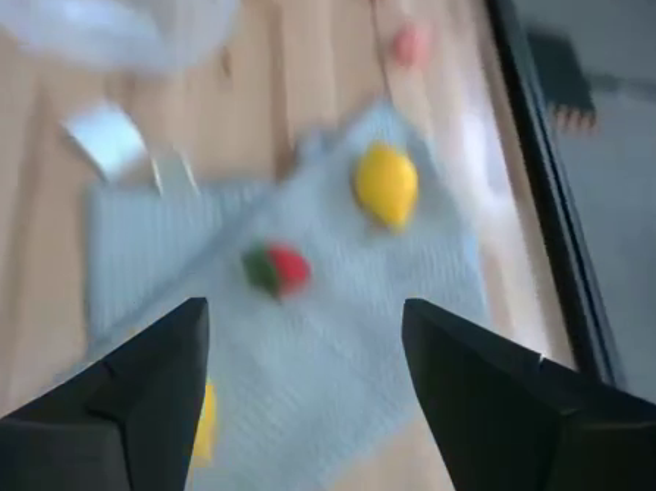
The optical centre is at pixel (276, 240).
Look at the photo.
camera frame (x right, y up, z backward): where is the yellow toy lemon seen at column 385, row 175 relative to the fingertip point, in centimeters? (6.9, 6.3, -22.9)
